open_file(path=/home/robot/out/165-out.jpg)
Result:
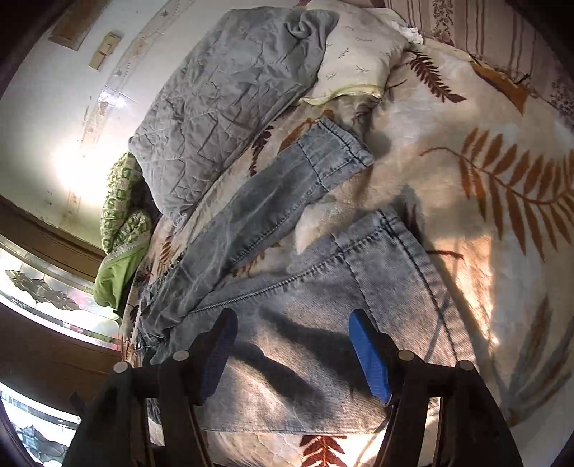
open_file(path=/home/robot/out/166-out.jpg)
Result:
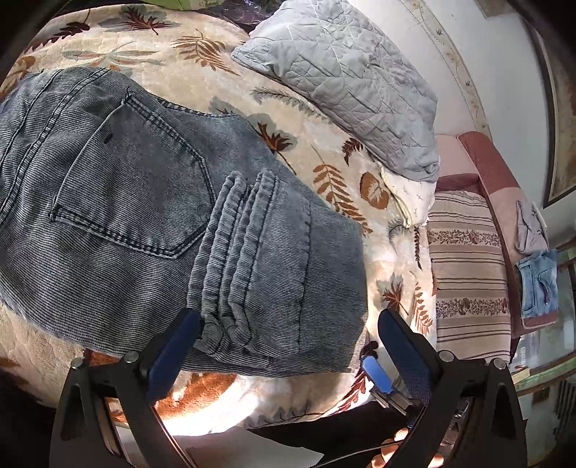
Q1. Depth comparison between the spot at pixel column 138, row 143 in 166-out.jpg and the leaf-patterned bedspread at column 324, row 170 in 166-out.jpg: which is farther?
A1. the leaf-patterned bedspread at column 324, row 170 in 166-out.jpg

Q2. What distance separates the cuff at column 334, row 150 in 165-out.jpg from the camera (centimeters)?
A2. approximately 23.8 cm

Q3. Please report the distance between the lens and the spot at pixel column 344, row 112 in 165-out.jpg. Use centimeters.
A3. approximately 28.5 cm

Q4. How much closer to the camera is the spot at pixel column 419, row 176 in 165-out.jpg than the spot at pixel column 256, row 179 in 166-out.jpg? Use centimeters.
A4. 3.9 cm

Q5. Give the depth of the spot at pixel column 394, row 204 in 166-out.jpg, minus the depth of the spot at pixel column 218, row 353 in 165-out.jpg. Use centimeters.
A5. 46.3 cm

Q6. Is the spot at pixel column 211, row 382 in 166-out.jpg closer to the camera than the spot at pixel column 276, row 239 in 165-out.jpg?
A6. yes

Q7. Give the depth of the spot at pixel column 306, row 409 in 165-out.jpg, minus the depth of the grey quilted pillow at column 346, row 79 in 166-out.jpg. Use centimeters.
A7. -21.3 cm

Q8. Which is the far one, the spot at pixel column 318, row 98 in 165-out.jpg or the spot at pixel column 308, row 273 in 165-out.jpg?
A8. the spot at pixel column 318, row 98 in 165-out.jpg

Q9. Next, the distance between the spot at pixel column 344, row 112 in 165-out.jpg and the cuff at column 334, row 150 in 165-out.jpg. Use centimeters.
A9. approximately 11.1 cm

